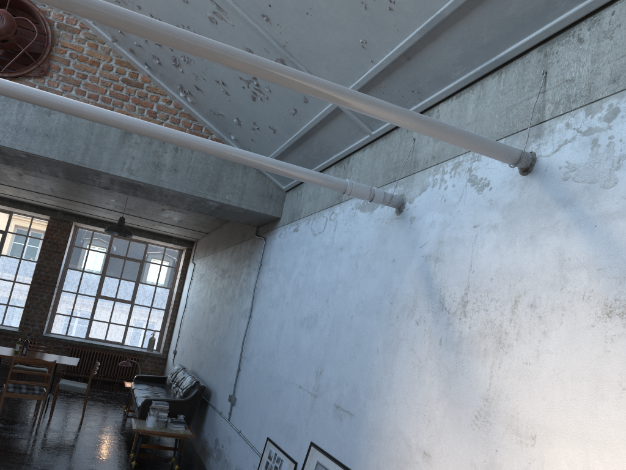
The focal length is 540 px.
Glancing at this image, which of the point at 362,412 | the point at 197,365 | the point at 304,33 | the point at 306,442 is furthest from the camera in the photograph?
the point at 197,365

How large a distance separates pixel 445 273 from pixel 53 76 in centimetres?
527

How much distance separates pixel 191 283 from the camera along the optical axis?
13.3 metres

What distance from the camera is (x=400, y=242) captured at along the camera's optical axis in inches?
151

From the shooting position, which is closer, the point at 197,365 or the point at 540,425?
the point at 540,425

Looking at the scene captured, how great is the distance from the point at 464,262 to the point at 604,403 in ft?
3.78

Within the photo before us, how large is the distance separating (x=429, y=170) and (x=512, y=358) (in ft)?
5.04

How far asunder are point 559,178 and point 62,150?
5.39 meters

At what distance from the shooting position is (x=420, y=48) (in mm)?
3469

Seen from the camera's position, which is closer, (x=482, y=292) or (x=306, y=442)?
(x=482, y=292)

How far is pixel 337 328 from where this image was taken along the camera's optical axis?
14.7 feet

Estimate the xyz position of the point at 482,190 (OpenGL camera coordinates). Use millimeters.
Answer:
(957, 251, -3069)

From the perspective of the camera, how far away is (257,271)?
746 cm

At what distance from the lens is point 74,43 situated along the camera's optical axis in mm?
6374

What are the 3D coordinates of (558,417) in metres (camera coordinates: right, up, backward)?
(1.00, -0.74, -2.22)

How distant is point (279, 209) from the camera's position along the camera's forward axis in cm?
695

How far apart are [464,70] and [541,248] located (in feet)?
4.60

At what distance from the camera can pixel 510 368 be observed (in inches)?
99.7

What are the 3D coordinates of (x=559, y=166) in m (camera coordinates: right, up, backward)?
(1.16, 0.32, -2.54)

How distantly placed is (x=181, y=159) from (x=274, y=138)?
4.42 ft

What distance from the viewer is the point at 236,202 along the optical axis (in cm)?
676

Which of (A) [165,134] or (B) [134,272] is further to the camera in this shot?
(B) [134,272]

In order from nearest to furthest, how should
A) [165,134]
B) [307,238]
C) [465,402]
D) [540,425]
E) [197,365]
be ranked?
[540,425] < [465,402] < [165,134] < [307,238] < [197,365]
